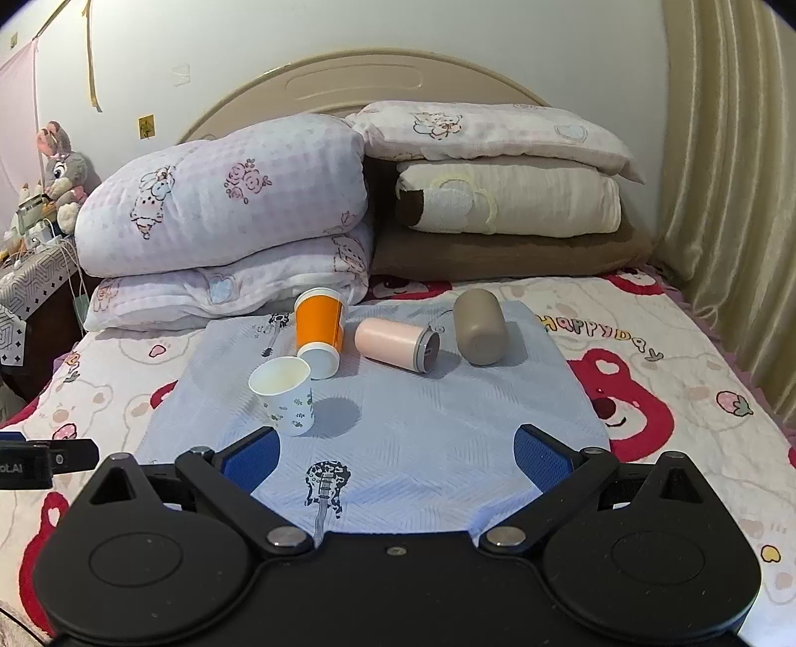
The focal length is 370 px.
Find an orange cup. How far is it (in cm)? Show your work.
Position in the image: (322, 306)
Edge pixels: (296, 333), (343, 333)
Size in the image = 343 - 296 = 47 px
True size: about 6.9 cm
Depth = focal length * true size / size in the image = 370 * 6.9 / 47 = 54.3 cm
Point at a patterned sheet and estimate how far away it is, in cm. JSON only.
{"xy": [656, 380], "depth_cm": 49.8}
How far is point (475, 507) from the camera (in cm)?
34.6
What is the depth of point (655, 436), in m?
0.409
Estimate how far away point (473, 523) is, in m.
0.332
